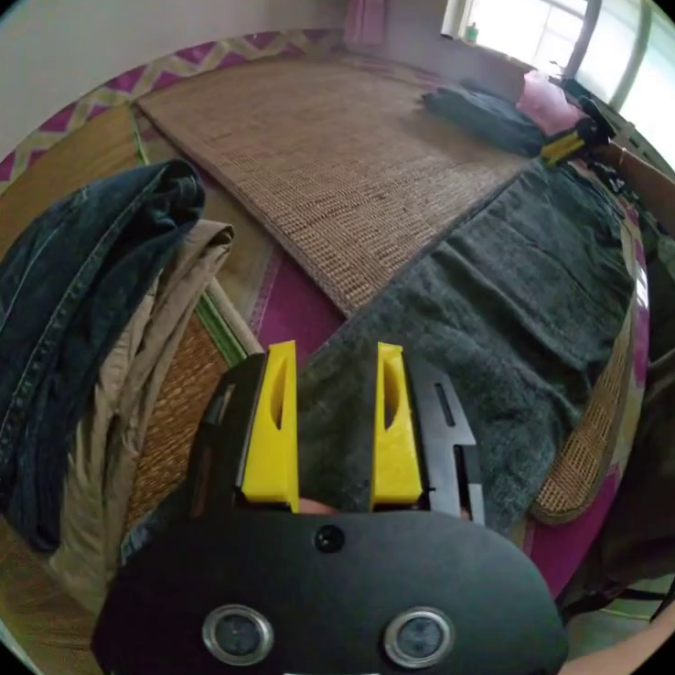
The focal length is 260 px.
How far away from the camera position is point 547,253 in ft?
1.247

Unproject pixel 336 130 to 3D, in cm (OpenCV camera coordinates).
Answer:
(-0.5, -53.4, 53.9)

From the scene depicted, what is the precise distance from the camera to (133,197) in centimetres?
19.6

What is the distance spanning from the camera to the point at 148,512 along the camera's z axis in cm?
17.9

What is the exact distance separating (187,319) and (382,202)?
36.2cm

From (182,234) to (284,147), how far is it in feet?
1.263

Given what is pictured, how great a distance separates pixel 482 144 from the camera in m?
0.607

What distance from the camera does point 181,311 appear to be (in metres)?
0.265

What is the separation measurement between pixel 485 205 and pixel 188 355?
578 millimetres

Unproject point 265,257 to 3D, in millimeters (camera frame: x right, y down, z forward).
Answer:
(-102, -113, 347)

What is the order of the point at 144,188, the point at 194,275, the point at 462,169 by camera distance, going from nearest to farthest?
1. the point at 144,188
2. the point at 194,275
3. the point at 462,169

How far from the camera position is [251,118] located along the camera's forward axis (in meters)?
0.560

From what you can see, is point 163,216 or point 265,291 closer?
point 163,216

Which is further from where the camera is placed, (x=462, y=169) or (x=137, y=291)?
(x=462, y=169)

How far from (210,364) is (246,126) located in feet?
2.181

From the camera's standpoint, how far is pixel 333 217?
38.5 cm

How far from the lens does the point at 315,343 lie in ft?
0.986

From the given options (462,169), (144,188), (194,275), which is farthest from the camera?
(462,169)

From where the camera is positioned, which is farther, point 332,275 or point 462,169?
point 462,169

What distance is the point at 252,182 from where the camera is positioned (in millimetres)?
413

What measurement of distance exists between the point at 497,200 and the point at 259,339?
542mm

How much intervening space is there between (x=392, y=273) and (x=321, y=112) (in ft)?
2.130

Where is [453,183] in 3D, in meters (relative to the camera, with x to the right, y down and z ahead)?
(0.252, -0.338, 0.472)
